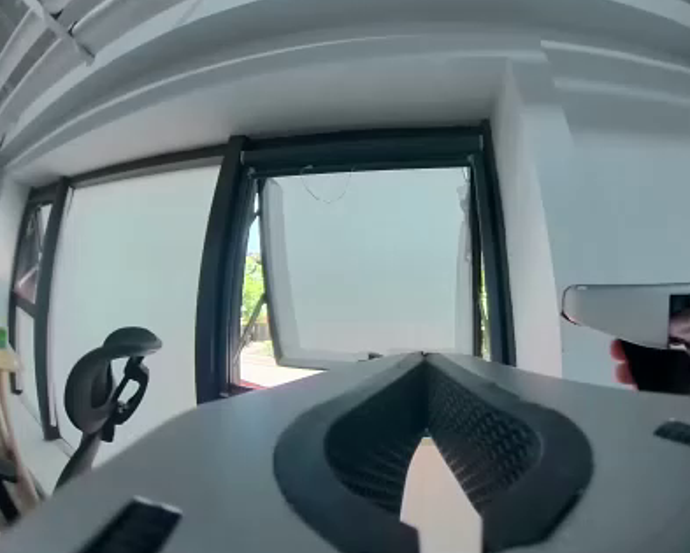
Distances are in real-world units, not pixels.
### What is the direct line distance between point (274,264) and point (387,327)?
The distance is about 495 mm.

### Along the viewing direction, how far away is point (274,264)?
I'd estimate 1086 mm.

### Estimate how far from the lens point (387,327) is.
Roughly 1015 mm from the viewpoint.

### How far does point (589,227) lie from the point of view of this shot?
Roughly 353 mm from the viewpoint.

### Which one is closer up, point (262,53) or point (641,302)?
Looks like point (641,302).

